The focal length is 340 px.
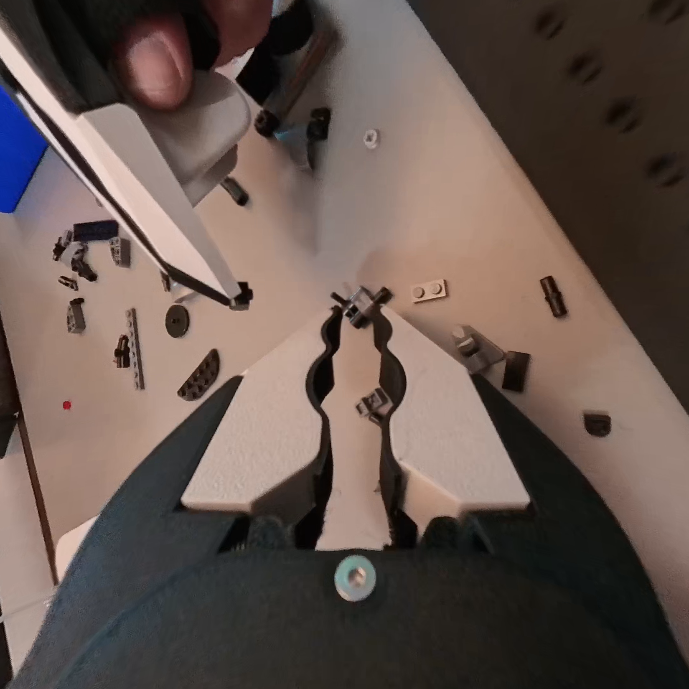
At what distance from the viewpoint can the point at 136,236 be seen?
134 mm

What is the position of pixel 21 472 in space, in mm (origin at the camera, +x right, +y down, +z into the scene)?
(-353, 141, 387)

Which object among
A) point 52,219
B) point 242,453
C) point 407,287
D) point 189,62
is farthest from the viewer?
point 52,219

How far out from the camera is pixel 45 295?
0.352 meters

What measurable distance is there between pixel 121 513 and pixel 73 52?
114mm

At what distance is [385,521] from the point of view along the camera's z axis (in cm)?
16.7

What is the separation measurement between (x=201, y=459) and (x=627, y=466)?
0.465ft

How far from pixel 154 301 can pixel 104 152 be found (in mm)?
180

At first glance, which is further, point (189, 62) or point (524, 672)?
point (189, 62)

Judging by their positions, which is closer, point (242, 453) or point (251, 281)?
point (242, 453)

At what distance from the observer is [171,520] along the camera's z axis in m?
0.062

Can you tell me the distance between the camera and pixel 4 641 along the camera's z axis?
2.840 ft

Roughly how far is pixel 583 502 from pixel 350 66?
0.211 m

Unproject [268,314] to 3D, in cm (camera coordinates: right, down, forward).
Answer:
(-4.5, -1.8, 20.5)

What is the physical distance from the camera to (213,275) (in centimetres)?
12.4

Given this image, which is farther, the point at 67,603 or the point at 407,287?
the point at 407,287

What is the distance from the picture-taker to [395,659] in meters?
0.042

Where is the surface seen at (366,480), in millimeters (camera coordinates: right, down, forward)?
(12, 69, 172)

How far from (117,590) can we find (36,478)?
43.6cm

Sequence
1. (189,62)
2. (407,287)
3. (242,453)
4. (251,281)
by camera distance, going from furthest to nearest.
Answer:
(251,281)
(407,287)
(189,62)
(242,453)

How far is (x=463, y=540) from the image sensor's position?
60mm

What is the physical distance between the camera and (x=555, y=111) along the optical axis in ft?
0.368

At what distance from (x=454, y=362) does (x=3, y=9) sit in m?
0.139
